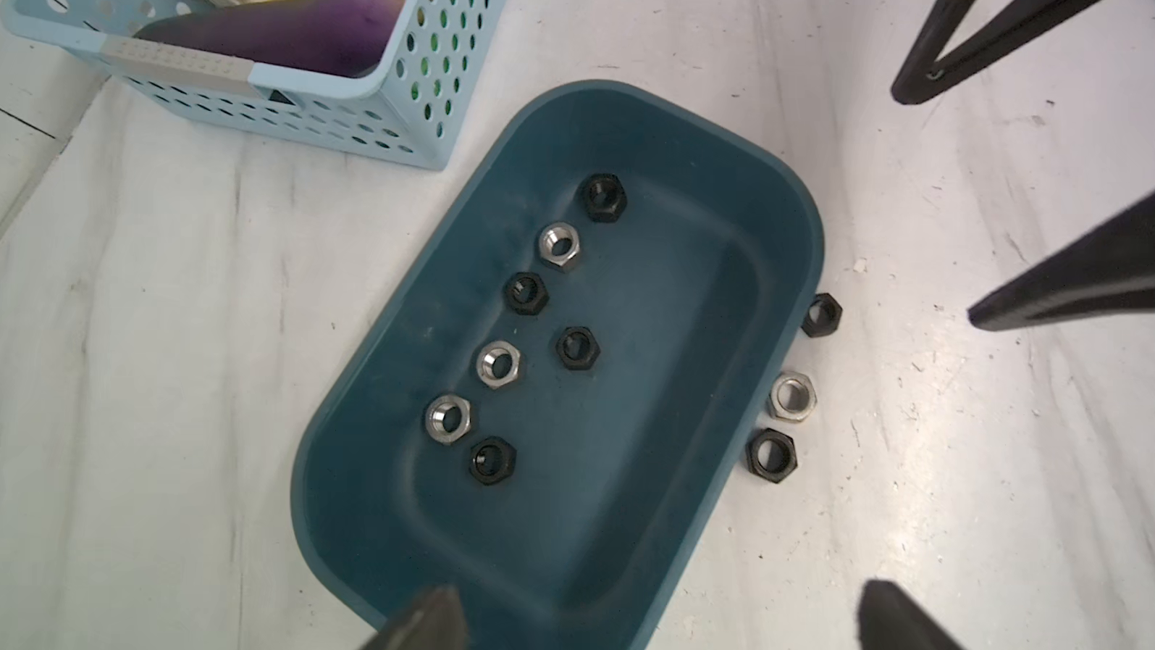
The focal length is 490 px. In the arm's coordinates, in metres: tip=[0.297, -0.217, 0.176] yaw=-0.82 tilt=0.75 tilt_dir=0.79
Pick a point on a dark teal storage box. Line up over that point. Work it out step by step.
Dark teal storage box: at (604, 535)
Spot straight below the gripper: (649, 521)
Gap right in the image: about -0.024 m
Gap up in the image: about -0.006 m
Image right, in the arm's axes = (cos(yaw), sin(yaw)) = (cos(-0.82), sin(-0.82)) = (0.682, -0.731)
Image up, in the arm's axes = (-sin(yaw), cos(yaw)) = (0.731, 0.682)
Move = gap right * image right + gap up * image up = -0.024 * (0.682, -0.731) + (-0.006) * (0.731, 0.682) = (-0.021, 0.013) m
New position = tip + move = (0.297, -0.217) + (-0.021, 0.013) = (0.276, -0.204) m
Length of the move = sqrt((-0.021)^2 + 0.013^2) = 0.025 m
Lined up to begin with (within 0.02 m)? 0.025 >= 0.02, so no
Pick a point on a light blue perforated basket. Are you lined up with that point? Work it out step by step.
Light blue perforated basket: at (227, 82)
Spot straight below the gripper: (649, 521)
Gap right in the image: about -0.195 m
Gap up in the image: about 0.188 m
Image right, in the arm's axes = (cos(yaw), sin(yaw)) = (cos(-0.82), sin(-0.82)) = (0.682, -0.731)
Image up, in the arm's axes = (-sin(yaw), cos(yaw)) = (0.731, 0.682)
Move = gap right * image right + gap up * image up = -0.195 * (0.682, -0.731) + 0.188 * (0.731, 0.682) = (0.004, 0.271) m
New position = tip + move = (0.297, -0.217) + (0.004, 0.271) = (0.301, 0.054) m
Length of the move = sqrt(0.004^2 + 0.271^2) = 0.271 m
Lined up (within 0.02 m)? 0.271 >= 0.02, so no
